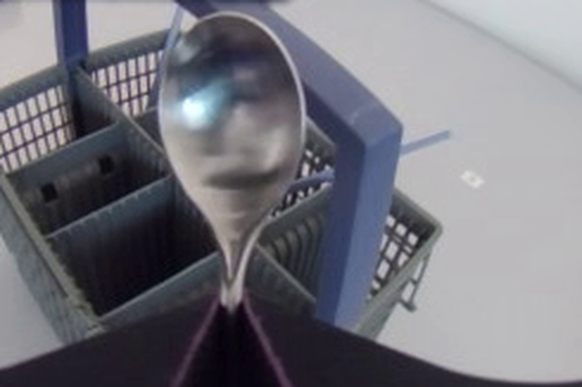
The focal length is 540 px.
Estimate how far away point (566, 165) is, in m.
0.45
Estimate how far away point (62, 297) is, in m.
0.22
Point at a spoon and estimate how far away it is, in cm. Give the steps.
Pixel: (229, 93)
Edges: (176, 179), (303, 133)
Apparent size = √((303 - 176)² + (179 - 133)²) = 135 px
Physical size ≈ 2.3 cm
Distance = focal length · physical size / apparent size = 540 · 2.3 / 135 = 9.2 cm
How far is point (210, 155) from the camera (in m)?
0.09
